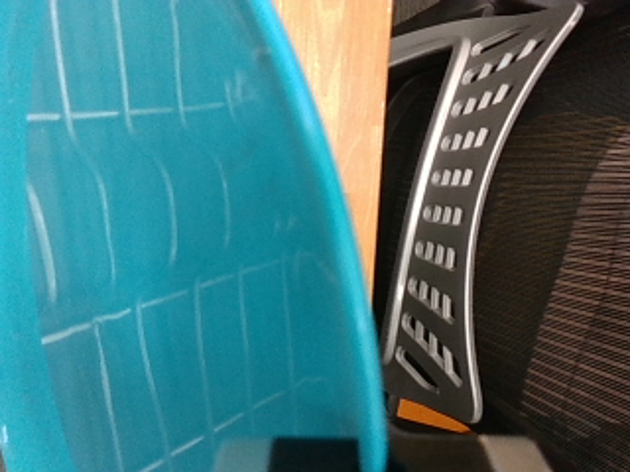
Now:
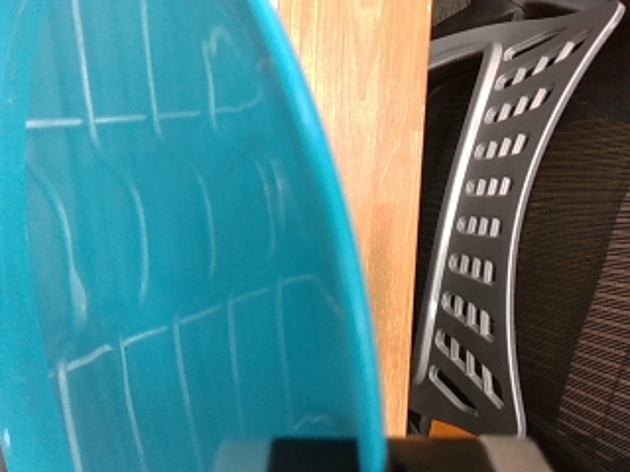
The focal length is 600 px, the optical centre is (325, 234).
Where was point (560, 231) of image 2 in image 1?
[520, 220]
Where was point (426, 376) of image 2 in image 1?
[393, 357]
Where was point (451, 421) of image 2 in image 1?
[417, 400]
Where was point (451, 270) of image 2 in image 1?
[417, 256]
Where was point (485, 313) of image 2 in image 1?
[447, 297]
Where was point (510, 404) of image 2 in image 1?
[468, 382]
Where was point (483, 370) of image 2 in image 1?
[444, 351]
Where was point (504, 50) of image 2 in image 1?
[473, 45]
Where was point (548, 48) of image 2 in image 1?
[514, 44]
